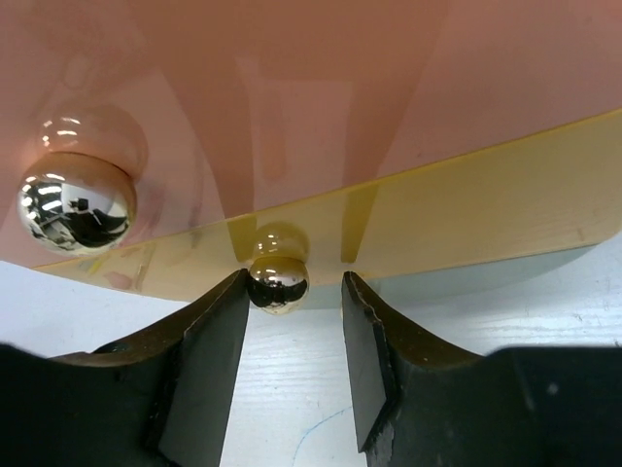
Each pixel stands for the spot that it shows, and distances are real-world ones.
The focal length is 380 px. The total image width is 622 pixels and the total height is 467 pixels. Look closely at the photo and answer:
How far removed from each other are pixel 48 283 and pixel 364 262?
534mm

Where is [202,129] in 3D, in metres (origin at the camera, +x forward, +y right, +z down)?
(0.070, -0.020, -0.020)

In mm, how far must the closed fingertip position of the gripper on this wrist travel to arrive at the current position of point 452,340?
130

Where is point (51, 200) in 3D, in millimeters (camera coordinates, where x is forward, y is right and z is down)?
(75, -51, -8)

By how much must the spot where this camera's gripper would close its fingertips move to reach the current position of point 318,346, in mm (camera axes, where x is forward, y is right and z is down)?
(126, 11, 61)

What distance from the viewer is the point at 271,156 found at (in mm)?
77

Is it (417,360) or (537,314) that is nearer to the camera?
(417,360)

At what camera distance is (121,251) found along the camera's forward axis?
0.437ft

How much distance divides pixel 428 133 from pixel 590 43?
26mm

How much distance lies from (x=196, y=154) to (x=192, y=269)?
8.5 centimetres

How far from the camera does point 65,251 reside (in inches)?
3.11

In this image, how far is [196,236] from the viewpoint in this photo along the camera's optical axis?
0.385 ft

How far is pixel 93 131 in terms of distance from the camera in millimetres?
71

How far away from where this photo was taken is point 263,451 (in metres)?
0.274

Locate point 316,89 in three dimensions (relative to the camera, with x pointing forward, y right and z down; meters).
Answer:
(0.060, 0.001, -0.024)

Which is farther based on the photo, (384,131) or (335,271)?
(335,271)

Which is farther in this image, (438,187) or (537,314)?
(537,314)

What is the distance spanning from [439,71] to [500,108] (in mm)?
14

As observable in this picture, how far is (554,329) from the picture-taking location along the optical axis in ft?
0.669

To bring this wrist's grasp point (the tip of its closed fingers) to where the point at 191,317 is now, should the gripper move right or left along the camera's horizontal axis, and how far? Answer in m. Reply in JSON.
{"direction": "left", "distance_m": 0.024}

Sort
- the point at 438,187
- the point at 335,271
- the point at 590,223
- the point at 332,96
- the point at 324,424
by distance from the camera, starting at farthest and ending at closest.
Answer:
the point at 324,424
the point at 335,271
the point at 590,223
the point at 438,187
the point at 332,96

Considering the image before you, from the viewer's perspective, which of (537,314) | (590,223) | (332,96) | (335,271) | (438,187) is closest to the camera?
(332,96)

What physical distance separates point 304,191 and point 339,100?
3.0 cm

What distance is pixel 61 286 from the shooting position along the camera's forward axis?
493mm

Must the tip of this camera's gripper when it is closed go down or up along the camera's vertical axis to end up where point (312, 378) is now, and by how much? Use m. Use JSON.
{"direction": "down", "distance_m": 0.083}

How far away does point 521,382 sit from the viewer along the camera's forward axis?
0.106 ft

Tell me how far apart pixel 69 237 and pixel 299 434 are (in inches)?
9.22
